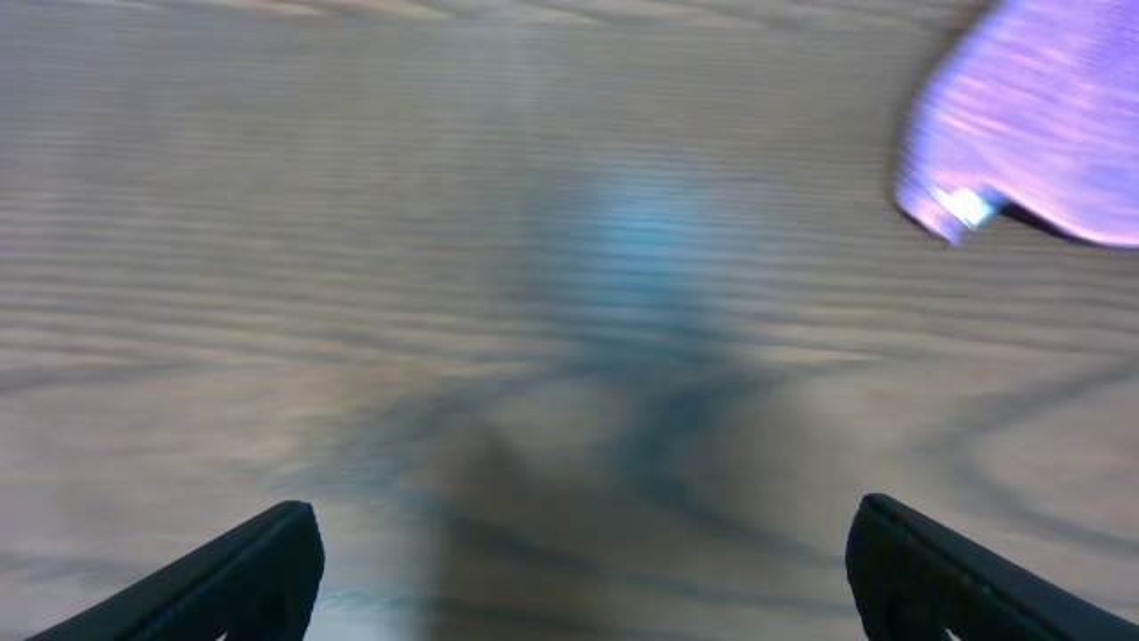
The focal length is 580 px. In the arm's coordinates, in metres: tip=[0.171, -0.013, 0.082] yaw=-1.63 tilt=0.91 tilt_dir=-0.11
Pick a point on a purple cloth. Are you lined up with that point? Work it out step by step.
Purple cloth: pixel (1022, 139)
Where the gripper would land if lowered straight down: (546, 561)
Offset right in the image ≈ 0.216 m
Offset up in the image ≈ 0.184 m
Image right, in the arm's axes = (cos(yaw), sin(yaw)) = (cos(-1.63), sin(-1.63)) = (-0.059, -0.998)
Image up, in the arm's axes = (-sin(yaw), cos(yaw)) = (0.998, -0.059)
Move = offset right * image right + offset up * image up = 0.216 * (-0.059, -0.998) + 0.184 * (0.998, -0.059) = (0.171, -0.226) m
New position = tip + move = (0.171, -0.013) + (0.171, -0.226) = (0.342, -0.239) m
Length of the move = sqrt(0.171^2 + (-0.226)^2) = 0.283 m
Lined up (within 0.02 m)? 0.283 >= 0.02, so no
